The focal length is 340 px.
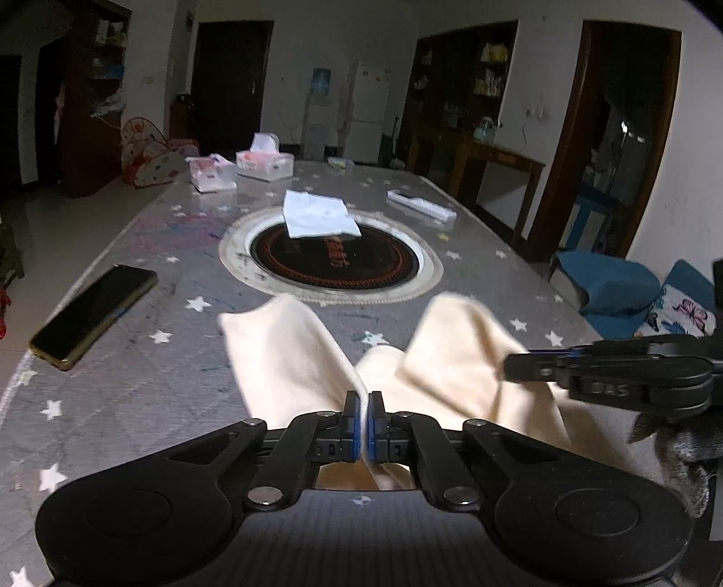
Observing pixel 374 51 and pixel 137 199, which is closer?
pixel 137 199

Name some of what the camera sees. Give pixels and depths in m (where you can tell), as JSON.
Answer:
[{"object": "cream garment", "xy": [289, 357]}, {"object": "white cloth", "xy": [319, 219], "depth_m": 0.531}, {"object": "star-pattern table", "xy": [136, 384], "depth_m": 0.218}]

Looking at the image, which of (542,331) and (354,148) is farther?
(354,148)

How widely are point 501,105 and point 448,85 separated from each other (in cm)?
129.9

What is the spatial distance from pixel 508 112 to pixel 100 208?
362.9cm

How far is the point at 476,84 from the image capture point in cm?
275.1

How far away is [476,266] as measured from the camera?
49.2 centimetres

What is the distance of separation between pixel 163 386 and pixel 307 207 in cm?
41.5

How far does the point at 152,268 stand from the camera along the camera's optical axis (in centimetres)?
35.3

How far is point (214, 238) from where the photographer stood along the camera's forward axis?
0.437 m

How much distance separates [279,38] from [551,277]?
452.0 centimetres

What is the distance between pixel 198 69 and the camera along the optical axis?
10.412ft

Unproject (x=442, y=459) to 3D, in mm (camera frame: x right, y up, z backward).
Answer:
(19, -35, -75)

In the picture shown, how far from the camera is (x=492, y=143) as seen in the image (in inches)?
94.34

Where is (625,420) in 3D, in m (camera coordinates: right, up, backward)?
(0.279, -0.110, -0.266)

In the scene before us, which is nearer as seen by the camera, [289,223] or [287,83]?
[289,223]

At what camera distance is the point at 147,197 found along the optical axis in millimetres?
2365

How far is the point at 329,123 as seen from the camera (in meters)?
4.134
